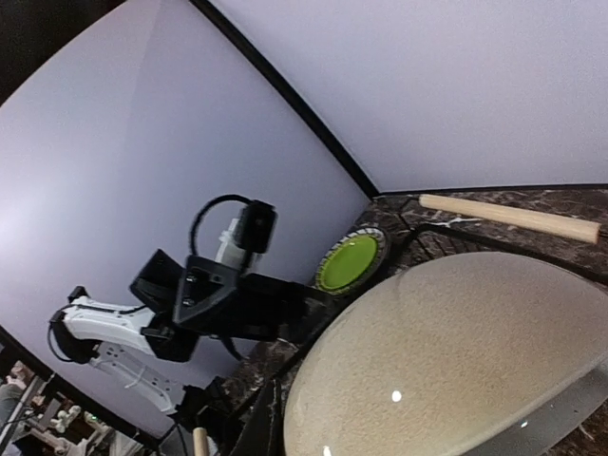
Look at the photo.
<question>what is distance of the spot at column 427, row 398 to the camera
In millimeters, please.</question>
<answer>60 millimeters</answer>
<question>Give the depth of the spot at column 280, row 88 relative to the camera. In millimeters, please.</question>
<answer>859 millimeters</answer>
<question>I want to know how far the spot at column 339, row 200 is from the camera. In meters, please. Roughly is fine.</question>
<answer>0.98 meters</answer>
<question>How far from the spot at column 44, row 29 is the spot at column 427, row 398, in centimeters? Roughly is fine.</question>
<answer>133 centimeters</answer>
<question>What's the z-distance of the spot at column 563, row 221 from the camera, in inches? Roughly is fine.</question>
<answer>9 inches</answer>
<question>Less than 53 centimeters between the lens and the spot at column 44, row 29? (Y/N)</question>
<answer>N</answer>
